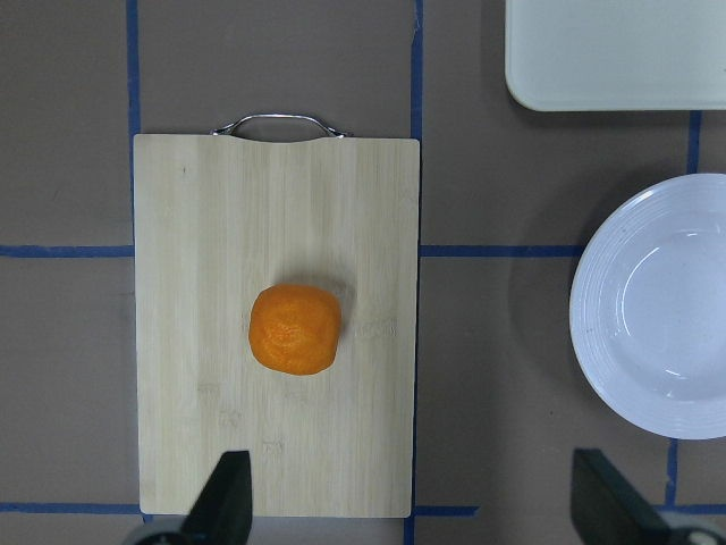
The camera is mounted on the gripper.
[request] What's the z-distance of the point at (65,402) from the camera? Use a full sentence.
[reply] The point at (65,402) lies at roughly 47.4 cm from the camera.
[request] What is the distance between the camera and the point at (480,223)? Use a full sentence.
[reply] The camera sees the point at (480,223) at a depth of 46.0 cm.
[request] What's the range from the camera to the point at (205,55)? Use a full sentence.
[reply] From the lens, the point at (205,55) is about 44.7 cm away.
[request] Range to the point at (280,293)? Use a full sentence.
[reply] The picture puts the point at (280,293) at a depth of 40.3 cm.
[request] Compute the depth of the point at (582,207) in camera coordinates. Use a full sentence.
[reply] Along the camera's viewing axis, the point at (582,207) is 45.9 cm out.
